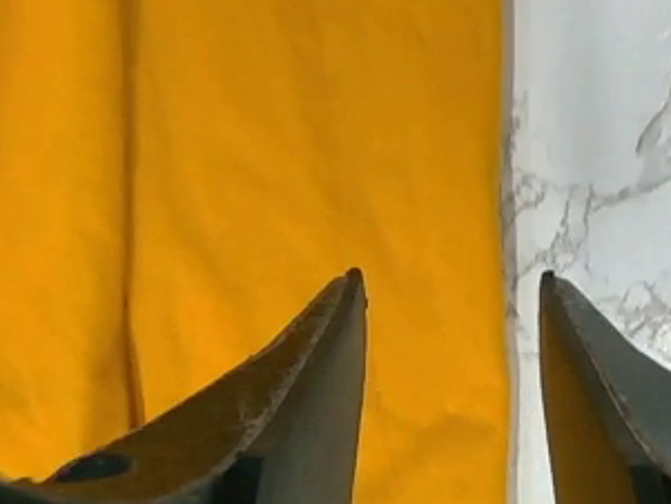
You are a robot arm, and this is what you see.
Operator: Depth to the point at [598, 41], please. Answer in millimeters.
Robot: 213 mm
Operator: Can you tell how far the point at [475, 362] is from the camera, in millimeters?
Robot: 246 mm
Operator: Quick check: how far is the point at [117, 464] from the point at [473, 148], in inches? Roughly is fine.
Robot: 6 in
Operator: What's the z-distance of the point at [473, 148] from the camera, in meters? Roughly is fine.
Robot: 0.23 m
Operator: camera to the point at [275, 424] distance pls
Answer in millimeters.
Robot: 89 mm
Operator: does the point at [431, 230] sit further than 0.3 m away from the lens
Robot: nope
